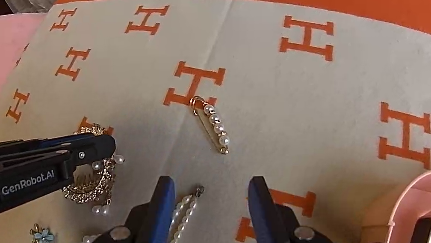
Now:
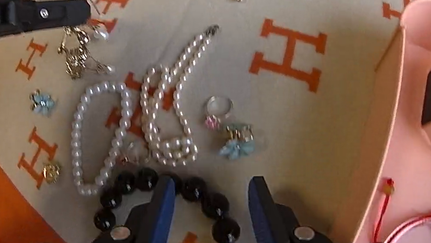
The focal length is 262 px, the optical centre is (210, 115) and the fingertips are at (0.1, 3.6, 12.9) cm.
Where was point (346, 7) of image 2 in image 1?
[340, 150]
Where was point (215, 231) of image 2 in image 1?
out of view
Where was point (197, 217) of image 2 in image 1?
out of view
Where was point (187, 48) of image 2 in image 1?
[174, 210]
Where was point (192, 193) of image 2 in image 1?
out of view
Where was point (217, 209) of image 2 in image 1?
out of view
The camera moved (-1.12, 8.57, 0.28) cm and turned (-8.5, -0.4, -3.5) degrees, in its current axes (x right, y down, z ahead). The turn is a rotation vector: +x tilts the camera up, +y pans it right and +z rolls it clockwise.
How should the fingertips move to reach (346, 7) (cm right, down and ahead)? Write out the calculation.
Match in image 1: (340, 150)
Lens distortion: too large to triangulate
Depth by eye ≈ 16.2 cm
Right of the camera ≈ 10.0 cm
Down from the camera ≈ -8.0 cm
Offset = (right, down, depth) - fingertips = (10.0, -8.0, 16.2) - (0.1, 3.6, 12.9) = (9.9, -11.6, 3.3) cm
Between the fingers? no
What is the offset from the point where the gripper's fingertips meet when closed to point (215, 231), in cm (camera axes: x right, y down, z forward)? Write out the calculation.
Match in image 1: out of view, so can't triangulate
Depth by eye ≈ 13.0 cm
Right of the camera ≈ 0.2 cm
Down from the camera ≈ 6.1 cm
Offset = (right, down, depth) - fingertips = (0.2, 6.1, 13.0) - (0.1, 3.6, 12.9) = (0.1, 2.5, 0.1) cm
Between the fingers? no
